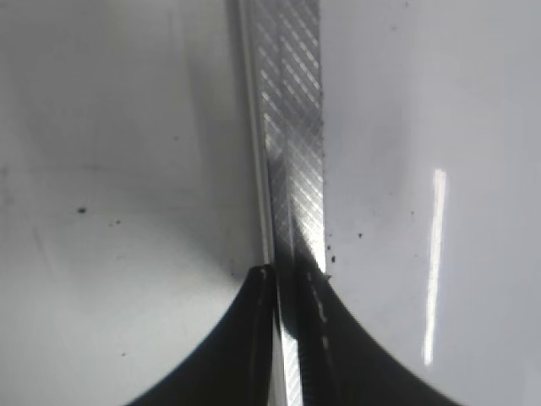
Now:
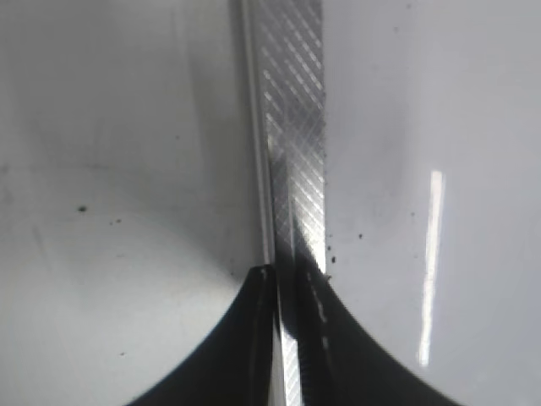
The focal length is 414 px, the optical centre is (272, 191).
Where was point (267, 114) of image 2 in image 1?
[265, 114]
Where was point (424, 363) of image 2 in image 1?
[427, 362]
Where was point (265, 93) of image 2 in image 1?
[263, 93]
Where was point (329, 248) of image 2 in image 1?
[328, 247]
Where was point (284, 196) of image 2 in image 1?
[283, 196]
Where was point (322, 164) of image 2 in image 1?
[321, 164]
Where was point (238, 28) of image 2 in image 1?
[236, 28]
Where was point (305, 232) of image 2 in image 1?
[304, 231]
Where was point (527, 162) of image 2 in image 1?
[529, 161]
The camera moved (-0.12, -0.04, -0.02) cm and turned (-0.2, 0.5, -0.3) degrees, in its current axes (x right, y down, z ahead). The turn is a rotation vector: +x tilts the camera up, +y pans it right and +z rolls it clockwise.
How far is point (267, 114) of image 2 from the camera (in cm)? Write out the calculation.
Same point in image 1: (265, 114)
Lens distortion: small
Without the rotation = (265, 114) rotated by (0.2, -0.5, 0.3) degrees = (262, 112)
Disparity in x = 262 - 267 = -5 px, too small to triangulate
Depth ≈ 10.1 cm
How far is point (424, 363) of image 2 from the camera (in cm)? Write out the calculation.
Same point in image 1: (427, 362)
Lens distortion: small
Without the rotation = (427, 362) rotated by (0.2, -0.5, 0.3) degrees = (422, 361)
Disparity in x = 422 - 424 = -2 px, too small to triangulate
Depth ≈ 14.7 cm
